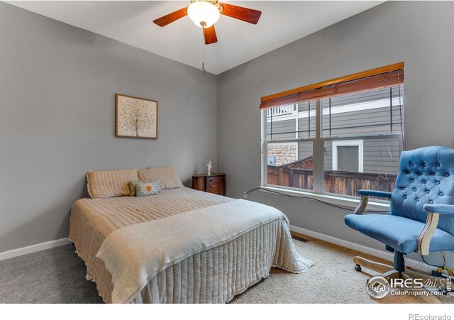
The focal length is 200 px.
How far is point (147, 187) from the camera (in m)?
2.60
